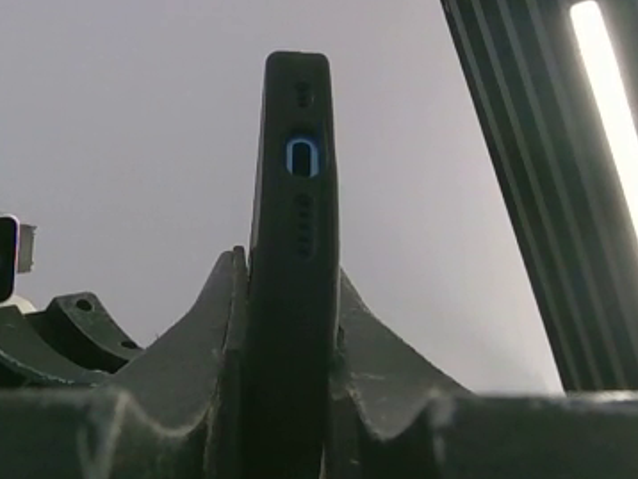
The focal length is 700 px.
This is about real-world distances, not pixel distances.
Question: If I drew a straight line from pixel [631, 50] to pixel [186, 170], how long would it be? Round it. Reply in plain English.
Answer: That's roughly 71 in.

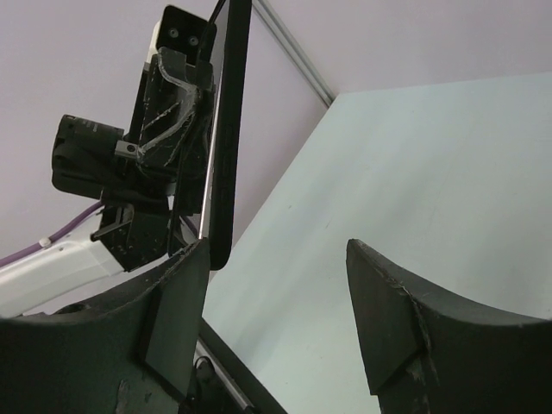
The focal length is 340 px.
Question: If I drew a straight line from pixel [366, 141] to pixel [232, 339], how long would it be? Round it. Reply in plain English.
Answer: That's roughly 20 in.

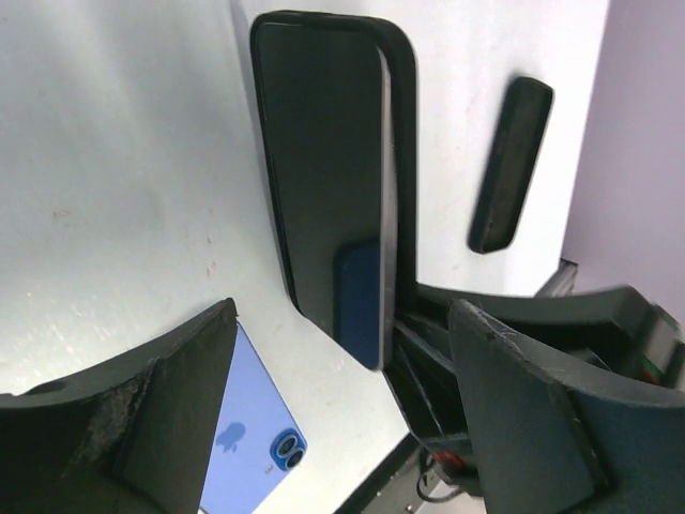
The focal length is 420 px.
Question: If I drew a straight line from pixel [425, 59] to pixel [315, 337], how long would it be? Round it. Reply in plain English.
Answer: That's roughly 7 in.

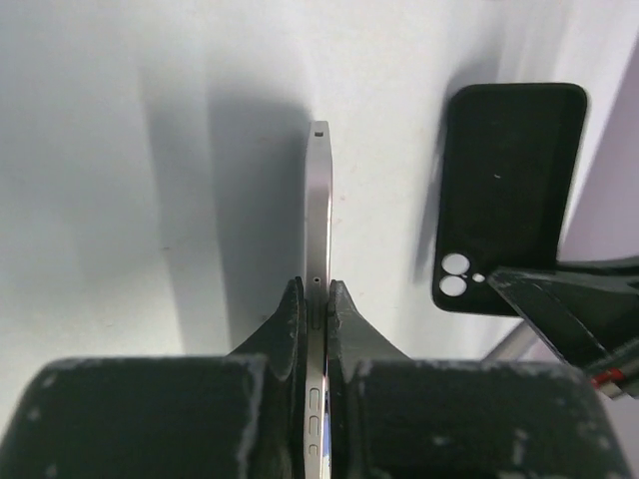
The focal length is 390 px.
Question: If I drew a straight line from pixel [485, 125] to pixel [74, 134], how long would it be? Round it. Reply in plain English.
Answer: That's roughly 8 in.

